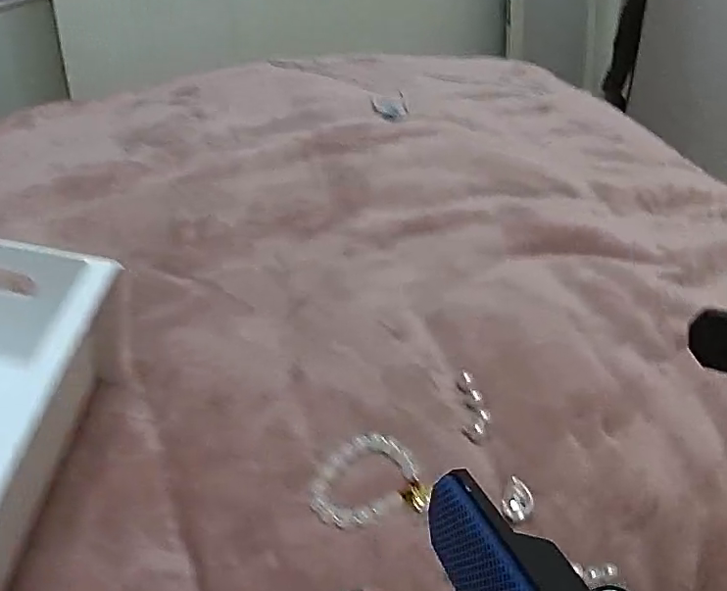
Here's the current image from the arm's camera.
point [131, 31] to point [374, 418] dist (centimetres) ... 111
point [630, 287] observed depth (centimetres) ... 49
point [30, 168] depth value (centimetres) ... 55
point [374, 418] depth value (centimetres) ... 37
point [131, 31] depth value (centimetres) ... 113
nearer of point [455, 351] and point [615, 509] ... point [615, 509]
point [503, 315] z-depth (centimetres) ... 46
